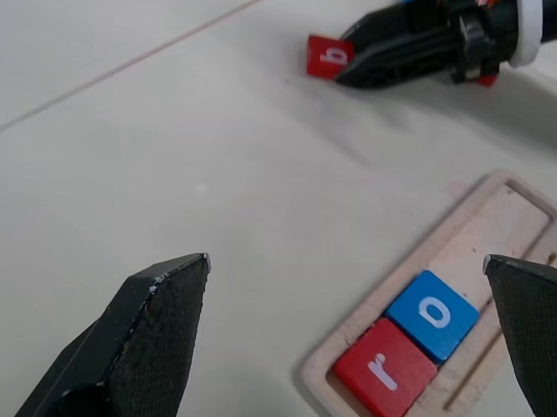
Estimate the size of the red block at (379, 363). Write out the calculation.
Real size ~ 3.1 cm
Opposite edges: (357, 341), (414, 400)
Size in pixels = sqrt((414 - 357)**2 + (400 - 341)**2) = 82 px
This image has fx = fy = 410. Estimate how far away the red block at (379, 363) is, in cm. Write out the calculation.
Distance from the camera = focal length * real size / size in pixels = 410 * 3.1 / 82 = 15.5 cm
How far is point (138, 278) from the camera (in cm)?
7.5
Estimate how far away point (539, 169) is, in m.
0.23
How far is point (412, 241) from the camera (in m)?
0.20
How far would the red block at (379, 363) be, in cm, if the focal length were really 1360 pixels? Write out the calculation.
Distance from the camera = focal length * real size / size in pixels = 1360 * 3.1 / 82 = 51.4 cm
